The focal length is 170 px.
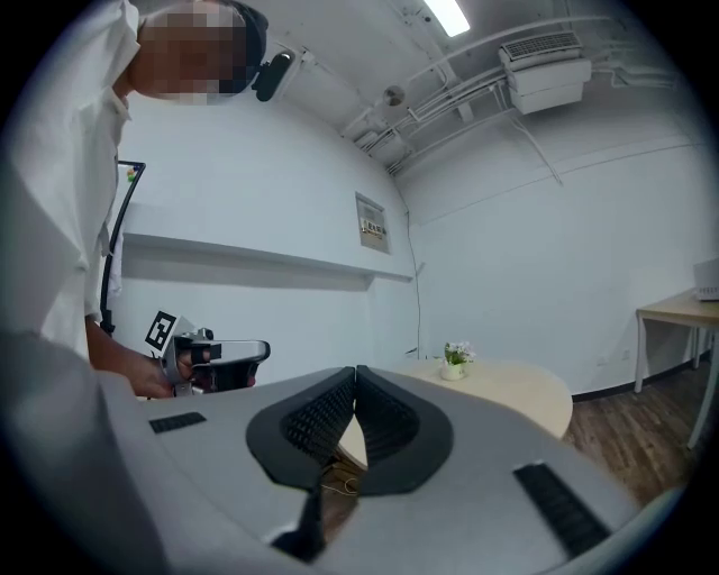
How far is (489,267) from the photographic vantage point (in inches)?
57.96

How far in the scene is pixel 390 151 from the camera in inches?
71.93

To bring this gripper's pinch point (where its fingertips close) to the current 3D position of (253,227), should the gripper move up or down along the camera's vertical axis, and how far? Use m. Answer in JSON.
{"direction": "up", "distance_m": 0.373}

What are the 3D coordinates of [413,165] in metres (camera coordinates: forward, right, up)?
(2.015, 0.726, 1.711)

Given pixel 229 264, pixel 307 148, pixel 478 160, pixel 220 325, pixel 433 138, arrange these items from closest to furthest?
pixel 220 325 → pixel 229 264 → pixel 307 148 → pixel 478 160 → pixel 433 138

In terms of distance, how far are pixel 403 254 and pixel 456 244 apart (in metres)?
0.602

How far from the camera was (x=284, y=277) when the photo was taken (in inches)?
39.52

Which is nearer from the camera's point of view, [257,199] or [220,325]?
[220,325]

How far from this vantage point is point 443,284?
1.801m

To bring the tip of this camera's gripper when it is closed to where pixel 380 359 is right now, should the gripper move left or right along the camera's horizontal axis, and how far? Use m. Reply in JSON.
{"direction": "right", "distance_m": 0.164}

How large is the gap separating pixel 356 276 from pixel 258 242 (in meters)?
0.841

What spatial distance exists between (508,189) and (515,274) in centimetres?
89.7

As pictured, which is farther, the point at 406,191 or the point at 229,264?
the point at 406,191

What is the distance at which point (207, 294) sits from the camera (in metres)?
0.675

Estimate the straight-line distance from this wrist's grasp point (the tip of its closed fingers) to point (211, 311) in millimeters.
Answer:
934

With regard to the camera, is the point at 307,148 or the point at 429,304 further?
the point at 429,304

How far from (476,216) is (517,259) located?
2.032ft

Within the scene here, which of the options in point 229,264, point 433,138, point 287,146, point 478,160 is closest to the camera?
point 229,264

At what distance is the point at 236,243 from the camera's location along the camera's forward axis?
27.88 inches

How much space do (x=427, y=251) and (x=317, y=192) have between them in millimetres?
1392

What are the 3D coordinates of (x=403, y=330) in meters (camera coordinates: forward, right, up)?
(1.663, 0.425, -0.430)

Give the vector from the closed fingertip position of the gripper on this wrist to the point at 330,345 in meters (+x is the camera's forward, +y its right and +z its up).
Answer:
(1.042, -0.210, -0.348)

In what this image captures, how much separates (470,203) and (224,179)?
2170mm

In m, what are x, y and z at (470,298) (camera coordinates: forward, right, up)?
(1.598, 1.129, -0.103)

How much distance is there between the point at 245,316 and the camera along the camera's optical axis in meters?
0.799

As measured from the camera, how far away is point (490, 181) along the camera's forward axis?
140.5 cm

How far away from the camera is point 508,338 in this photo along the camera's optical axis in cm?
131.3
